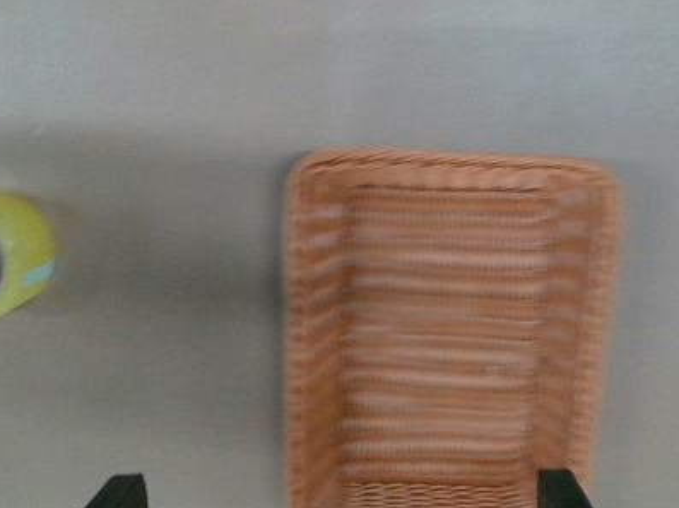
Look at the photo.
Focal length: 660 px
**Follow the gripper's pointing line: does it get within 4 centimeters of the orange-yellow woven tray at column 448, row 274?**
no

